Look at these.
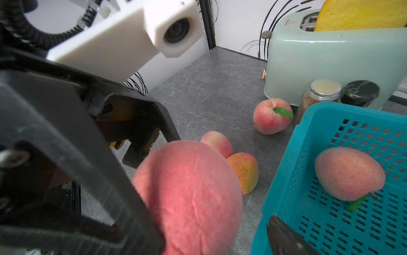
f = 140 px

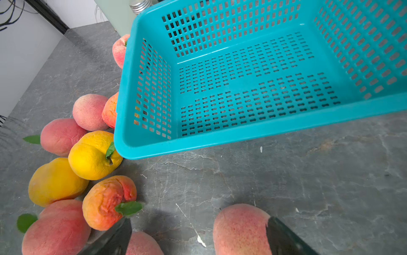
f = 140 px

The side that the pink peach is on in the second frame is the left.
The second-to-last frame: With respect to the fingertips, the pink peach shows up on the right side of the frame.
